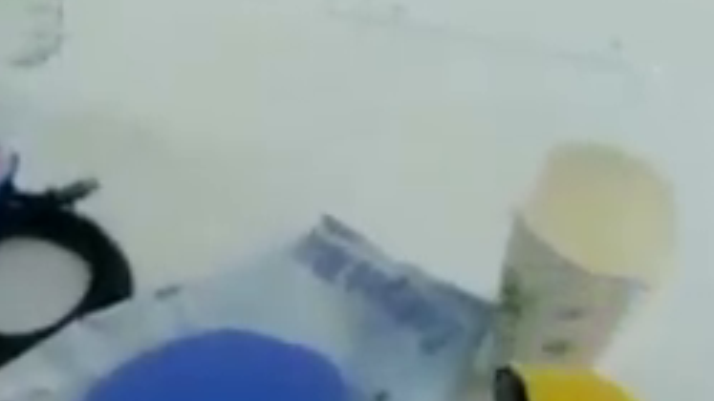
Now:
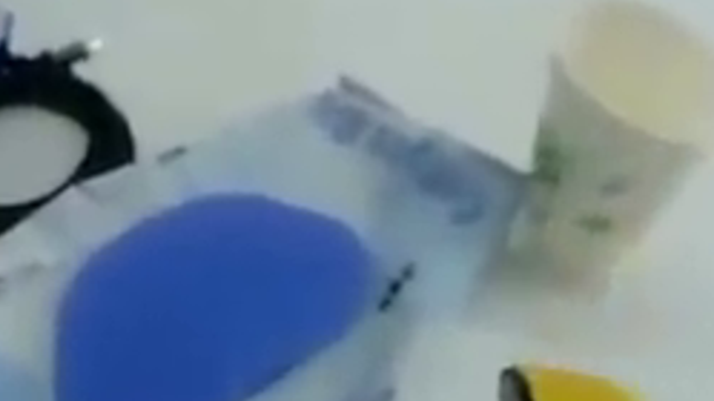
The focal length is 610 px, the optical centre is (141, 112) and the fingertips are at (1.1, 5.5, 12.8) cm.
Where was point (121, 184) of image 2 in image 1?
[121, 318]
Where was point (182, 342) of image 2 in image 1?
out of view
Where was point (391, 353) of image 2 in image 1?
out of view
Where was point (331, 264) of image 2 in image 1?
[310, 391]
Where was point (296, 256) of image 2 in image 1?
[279, 384]
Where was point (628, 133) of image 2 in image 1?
[581, 272]
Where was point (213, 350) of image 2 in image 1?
out of view
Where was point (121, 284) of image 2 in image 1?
out of view
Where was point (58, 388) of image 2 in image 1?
out of view
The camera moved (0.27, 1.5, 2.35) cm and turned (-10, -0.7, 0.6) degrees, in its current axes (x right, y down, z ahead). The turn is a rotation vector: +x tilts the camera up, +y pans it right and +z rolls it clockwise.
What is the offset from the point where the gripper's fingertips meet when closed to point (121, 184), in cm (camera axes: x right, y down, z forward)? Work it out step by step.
In image 1: (121, 318)
Lens distortion: too large to triangulate
Depth by eye: about 22.5 cm
Right of the camera = (x - centre x) * depth / focal length = (121 - 141) * 22.5 / 610 = -0.7 cm
Down from the camera = (y - centre y) * depth / focal length = (184 - 112) * 22.5 / 610 = 2.7 cm
Offset = (right, down, depth) - fingertips = (-0.7, 2.7, 22.5) - (1.1, 5.5, 12.8) = (-1.8, -2.8, 9.7) cm
Would closing now pinch that exact spot? no
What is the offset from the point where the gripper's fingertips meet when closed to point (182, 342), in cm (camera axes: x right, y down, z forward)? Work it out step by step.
In image 1: out of view, so can't triangulate
Depth by eye: about 17.6 cm
Right of the camera: about 1.2 cm
Down from the camera: about 7.0 cm
Offset = (right, down, depth) - fingertips = (1.2, 7.0, 17.6) - (1.1, 5.5, 12.8) = (0.1, 1.5, 4.8) cm
Would closing now pinch that exact spot? no
